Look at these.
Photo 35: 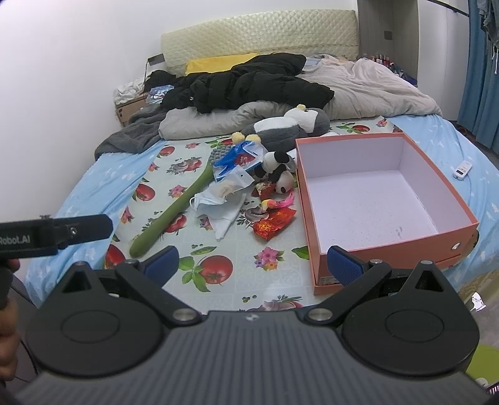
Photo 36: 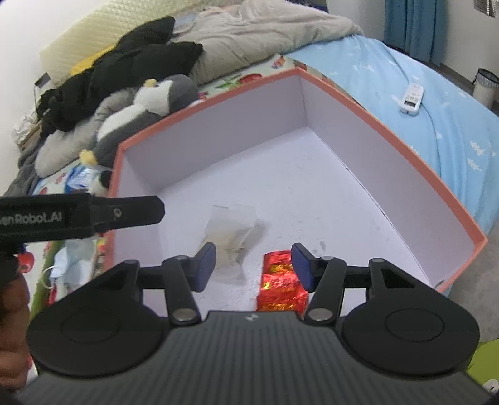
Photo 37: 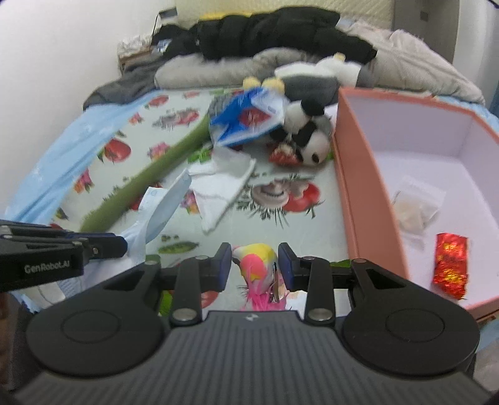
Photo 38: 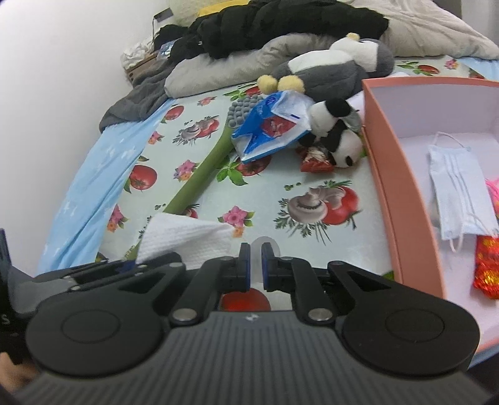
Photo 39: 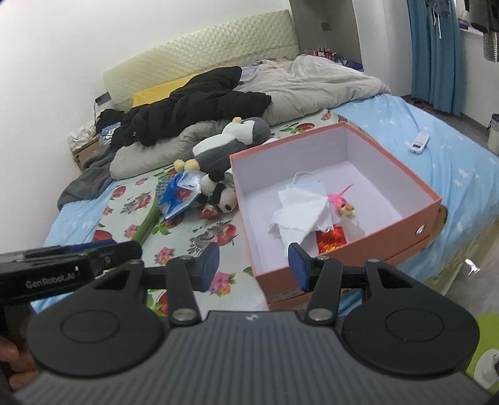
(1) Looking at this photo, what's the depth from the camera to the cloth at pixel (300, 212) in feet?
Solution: 1.5 feet
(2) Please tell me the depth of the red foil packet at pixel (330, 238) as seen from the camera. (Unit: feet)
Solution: 1.4 feet
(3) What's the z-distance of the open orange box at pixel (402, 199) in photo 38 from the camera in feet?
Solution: 0.6 feet
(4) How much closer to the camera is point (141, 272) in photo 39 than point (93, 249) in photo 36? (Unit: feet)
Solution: 0.9 feet
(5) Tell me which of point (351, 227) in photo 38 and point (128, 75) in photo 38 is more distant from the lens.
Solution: point (128, 75) in photo 38
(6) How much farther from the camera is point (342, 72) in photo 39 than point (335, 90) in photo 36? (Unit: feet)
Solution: 2.7 feet
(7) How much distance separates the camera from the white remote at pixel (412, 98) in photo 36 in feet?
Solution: 1.3 feet
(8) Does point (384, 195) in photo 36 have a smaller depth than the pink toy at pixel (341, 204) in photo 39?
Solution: yes
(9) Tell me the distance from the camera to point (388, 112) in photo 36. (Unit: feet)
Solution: 1.3 feet
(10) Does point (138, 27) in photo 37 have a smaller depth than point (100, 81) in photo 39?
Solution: yes
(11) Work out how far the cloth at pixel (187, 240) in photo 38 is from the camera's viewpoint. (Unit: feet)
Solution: 0.7 feet
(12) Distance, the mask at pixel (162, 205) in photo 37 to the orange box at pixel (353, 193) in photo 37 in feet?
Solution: 0.7 feet
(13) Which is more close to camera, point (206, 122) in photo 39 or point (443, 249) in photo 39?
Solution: point (443, 249) in photo 39
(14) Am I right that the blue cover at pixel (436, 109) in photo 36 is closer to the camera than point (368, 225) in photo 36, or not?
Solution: no
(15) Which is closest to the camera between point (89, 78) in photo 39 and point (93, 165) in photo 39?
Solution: point (93, 165) in photo 39
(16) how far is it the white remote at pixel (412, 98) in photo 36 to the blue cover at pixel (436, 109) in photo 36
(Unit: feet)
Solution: 0.2 feet
